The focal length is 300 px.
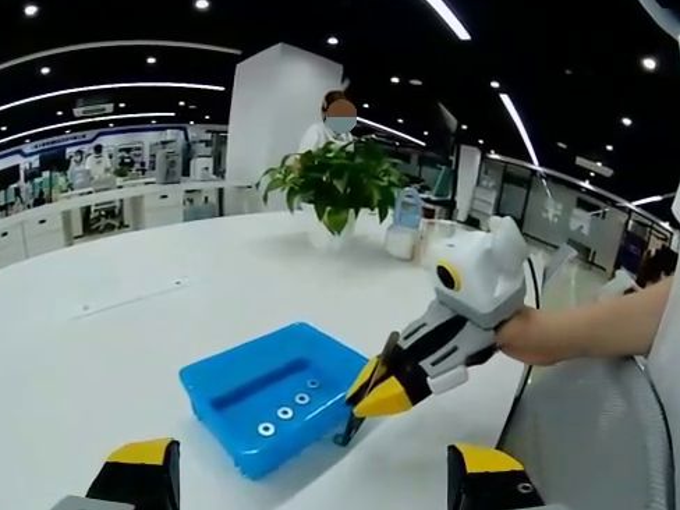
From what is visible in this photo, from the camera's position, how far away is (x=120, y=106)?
3790 mm

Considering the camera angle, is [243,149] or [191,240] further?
[243,149]

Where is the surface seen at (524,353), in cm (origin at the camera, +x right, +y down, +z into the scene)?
(17.1, 8.2, 22.0)

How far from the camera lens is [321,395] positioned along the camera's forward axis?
0.299 meters

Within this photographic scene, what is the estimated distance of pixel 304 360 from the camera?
1.132 ft

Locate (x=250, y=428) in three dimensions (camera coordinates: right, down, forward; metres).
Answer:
(-0.086, 0.165, 0.237)

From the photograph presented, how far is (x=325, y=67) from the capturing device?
9.632 ft

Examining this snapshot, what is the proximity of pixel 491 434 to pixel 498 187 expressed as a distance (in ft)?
18.291

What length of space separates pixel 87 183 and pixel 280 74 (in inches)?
145.57

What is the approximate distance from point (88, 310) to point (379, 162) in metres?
0.766

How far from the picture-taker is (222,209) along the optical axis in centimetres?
369.4

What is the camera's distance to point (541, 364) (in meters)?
0.220

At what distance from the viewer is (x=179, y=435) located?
0.691 ft

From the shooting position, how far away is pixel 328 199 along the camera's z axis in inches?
29.80

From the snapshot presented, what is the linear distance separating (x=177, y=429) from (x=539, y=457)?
38.8 cm

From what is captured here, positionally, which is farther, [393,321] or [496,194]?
[496,194]

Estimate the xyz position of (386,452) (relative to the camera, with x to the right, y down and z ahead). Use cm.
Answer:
(4.9, 18.7, 23.4)

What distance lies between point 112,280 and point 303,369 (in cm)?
48.8

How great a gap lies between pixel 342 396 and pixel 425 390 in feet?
0.263

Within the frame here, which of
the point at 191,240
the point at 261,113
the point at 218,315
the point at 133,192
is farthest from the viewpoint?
the point at 261,113

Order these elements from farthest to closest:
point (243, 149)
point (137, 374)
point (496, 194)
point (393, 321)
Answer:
point (496, 194), point (243, 149), point (393, 321), point (137, 374)

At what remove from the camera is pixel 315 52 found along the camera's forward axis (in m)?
2.784

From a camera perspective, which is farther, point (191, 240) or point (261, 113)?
point (261, 113)
